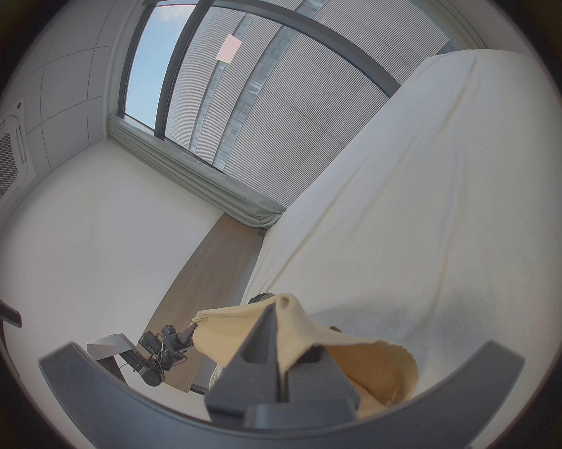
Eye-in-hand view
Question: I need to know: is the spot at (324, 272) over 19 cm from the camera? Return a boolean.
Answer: true

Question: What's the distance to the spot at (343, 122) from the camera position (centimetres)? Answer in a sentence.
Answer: That's 90.3 cm.

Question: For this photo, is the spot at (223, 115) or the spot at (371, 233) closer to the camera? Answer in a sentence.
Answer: The spot at (371, 233) is closer to the camera.

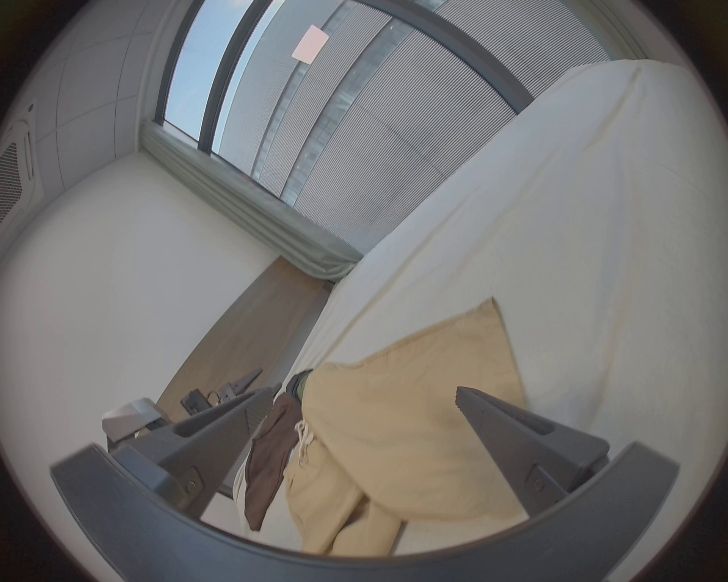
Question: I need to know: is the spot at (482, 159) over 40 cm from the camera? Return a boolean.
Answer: true

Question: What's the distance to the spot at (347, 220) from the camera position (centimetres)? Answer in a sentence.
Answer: That's 123.5 cm.

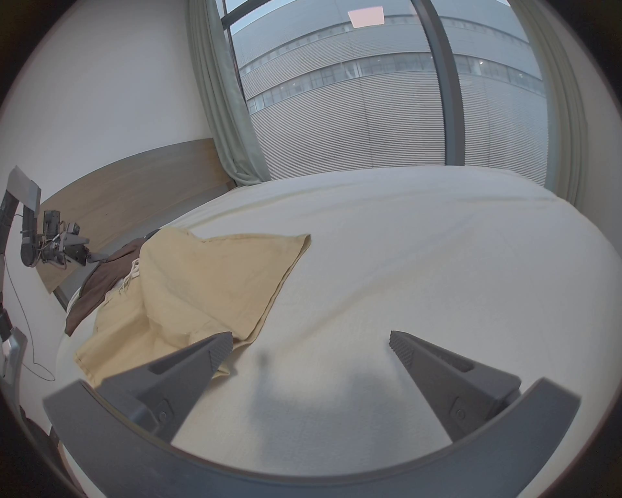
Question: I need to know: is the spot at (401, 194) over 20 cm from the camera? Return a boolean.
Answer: true

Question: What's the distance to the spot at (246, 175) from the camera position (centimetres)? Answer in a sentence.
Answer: That's 117.2 cm.

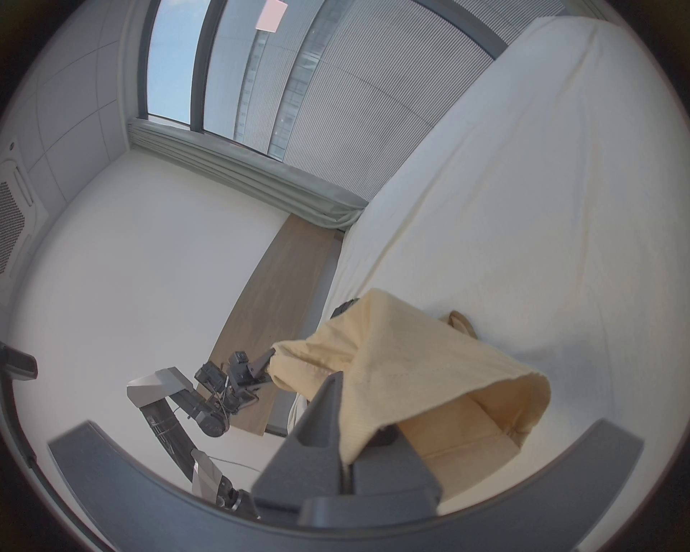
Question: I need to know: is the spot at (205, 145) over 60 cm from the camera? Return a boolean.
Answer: true

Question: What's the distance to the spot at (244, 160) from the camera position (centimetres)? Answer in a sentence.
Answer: That's 108.5 cm.

